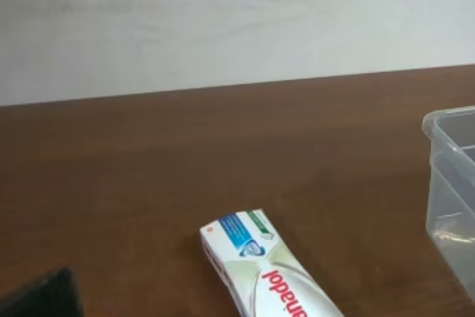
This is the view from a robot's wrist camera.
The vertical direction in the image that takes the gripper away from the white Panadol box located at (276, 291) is up.
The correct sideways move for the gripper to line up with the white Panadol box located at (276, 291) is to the left.
